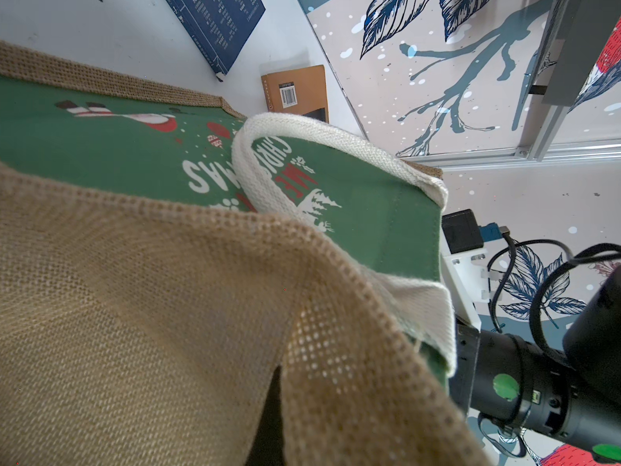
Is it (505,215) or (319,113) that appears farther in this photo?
(505,215)

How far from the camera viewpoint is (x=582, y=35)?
0.33 m

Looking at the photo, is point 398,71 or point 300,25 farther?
point 398,71

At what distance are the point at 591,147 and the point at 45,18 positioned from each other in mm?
1042

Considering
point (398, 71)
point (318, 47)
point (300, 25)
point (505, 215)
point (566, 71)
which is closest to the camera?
point (566, 71)

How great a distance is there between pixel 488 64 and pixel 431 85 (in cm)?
10.7

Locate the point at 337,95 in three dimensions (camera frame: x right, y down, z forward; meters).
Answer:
(0.057, -0.291, 0.598)

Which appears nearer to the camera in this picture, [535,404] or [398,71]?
[535,404]

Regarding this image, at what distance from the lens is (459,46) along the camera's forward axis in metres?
0.54

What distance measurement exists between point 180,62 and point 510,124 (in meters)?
0.80

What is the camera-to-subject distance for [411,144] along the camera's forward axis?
2.827 feet

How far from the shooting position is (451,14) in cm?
48.9

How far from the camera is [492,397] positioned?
0.20m

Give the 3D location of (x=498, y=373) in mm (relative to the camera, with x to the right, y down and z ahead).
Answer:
(133, 94, 202)

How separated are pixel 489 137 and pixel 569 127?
0.16 meters

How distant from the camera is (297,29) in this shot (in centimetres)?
44.0

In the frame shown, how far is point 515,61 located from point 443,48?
0.473ft

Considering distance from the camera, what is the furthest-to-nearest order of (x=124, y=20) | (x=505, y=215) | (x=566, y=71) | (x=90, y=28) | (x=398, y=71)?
(x=505, y=215)
(x=398, y=71)
(x=566, y=71)
(x=124, y=20)
(x=90, y=28)

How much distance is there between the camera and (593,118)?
0.65 meters

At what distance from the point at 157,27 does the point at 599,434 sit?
447mm

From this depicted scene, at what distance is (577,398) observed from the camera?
189 millimetres

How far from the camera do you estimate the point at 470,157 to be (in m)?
0.85

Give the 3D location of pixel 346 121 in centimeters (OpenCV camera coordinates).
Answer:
(8.5, -25.7, 65.5)
